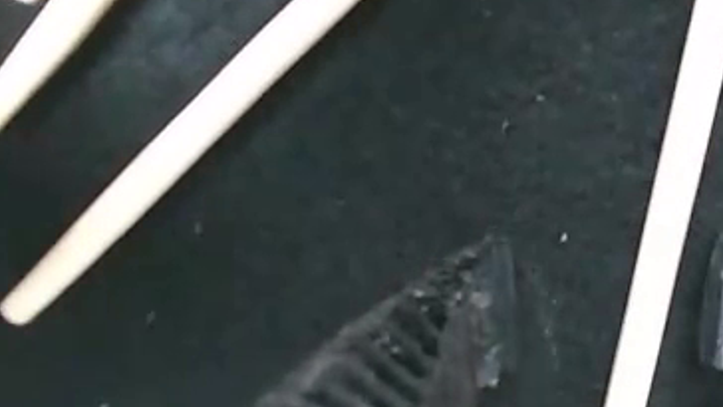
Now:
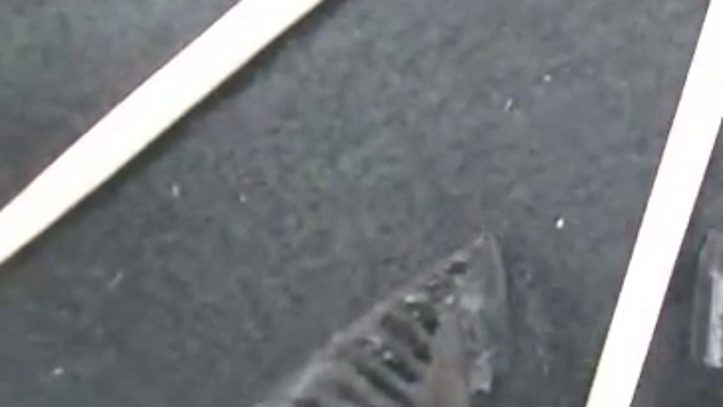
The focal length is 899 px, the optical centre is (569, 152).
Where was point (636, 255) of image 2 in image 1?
[640, 263]
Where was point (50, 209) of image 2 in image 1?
[83, 256]
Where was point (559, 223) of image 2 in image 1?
[563, 237]
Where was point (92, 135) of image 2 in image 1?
[115, 184]
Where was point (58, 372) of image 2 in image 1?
out of view
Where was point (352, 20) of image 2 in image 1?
[349, 57]
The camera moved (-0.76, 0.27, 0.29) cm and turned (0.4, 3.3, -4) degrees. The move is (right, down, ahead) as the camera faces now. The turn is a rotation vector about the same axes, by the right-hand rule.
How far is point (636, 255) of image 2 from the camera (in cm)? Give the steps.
Match in image 1: (640, 263)
Lens distortion: small
Corrected for the turn = (640, 263) rotated by (-0.4, -3.3, 4) degrees = (580, 272)
Disparity in x = 580 − 636 = -56 px
Pixels from centre = 580 − 569 = 11 px
Depth = (focal length × move right − pixels from centre × move ahead) ÷ disparity = (899 × (-0.76) − 11 × 0.29) ÷ (-56) = (-683.24 − 3.19) ÷ (-56) = -686.43 ÷ (-56) = 12.3 cm
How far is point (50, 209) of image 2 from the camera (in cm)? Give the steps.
Match in image 1: (83, 256)
Lens distortion: small
Corrected for the turn = (83, 256) rotated by (-0.4, -3.3, 4) degrees = (7, 229)
Disparity in x = 7 − 50 = -43 px
Pixels from centre = 7 − 569 = -562 px
Depth = (focal length × move right − pixels from centre × move ahead) ÷ disparity = (899 × (-0.76) − (-562) × 0.29) ÷ (-43) = (-683.24 − (-162.98)) ÷ (-43) = -520.26 ÷ (-43) = 12.1 cm
